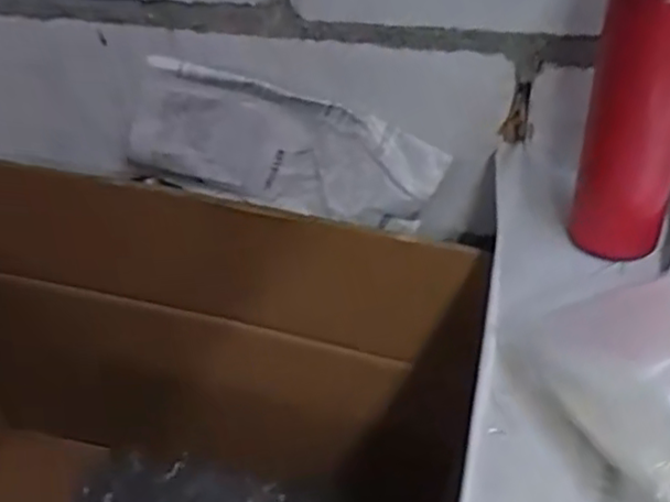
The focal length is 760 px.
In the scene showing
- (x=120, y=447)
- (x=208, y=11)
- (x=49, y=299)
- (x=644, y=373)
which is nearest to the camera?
(x=644, y=373)

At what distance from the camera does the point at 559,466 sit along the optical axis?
1.394 feet

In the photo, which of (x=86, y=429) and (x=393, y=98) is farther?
(x=86, y=429)

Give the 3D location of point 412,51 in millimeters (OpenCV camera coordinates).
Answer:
(64, -164, 625)

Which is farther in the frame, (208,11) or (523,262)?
(208,11)

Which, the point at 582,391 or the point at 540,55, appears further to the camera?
the point at 540,55

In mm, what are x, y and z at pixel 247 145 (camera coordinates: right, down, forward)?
(-79, -94, 682)

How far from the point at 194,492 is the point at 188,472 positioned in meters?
0.024

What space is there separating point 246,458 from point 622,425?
558mm

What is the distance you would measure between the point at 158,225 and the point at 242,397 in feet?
0.758

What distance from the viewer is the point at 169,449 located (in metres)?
0.902

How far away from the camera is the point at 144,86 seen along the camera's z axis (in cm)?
64.2

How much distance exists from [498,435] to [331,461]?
1.394 feet

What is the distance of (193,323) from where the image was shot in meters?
0.774

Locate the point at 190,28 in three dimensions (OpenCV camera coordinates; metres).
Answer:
(-0.124, -0.190, 0.647)

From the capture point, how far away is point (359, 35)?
2.085 feet

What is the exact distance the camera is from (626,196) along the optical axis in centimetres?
54.1

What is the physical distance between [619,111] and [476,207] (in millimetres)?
219

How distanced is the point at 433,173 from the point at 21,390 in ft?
1.806

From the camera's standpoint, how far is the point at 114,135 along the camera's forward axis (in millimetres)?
701

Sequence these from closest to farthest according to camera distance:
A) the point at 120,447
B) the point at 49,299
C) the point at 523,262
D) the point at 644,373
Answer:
the point at 644,373, the point at 523,262, the point at 49,299, the point at 120,447

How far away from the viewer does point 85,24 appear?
0.661m

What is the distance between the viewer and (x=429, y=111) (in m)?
0.661
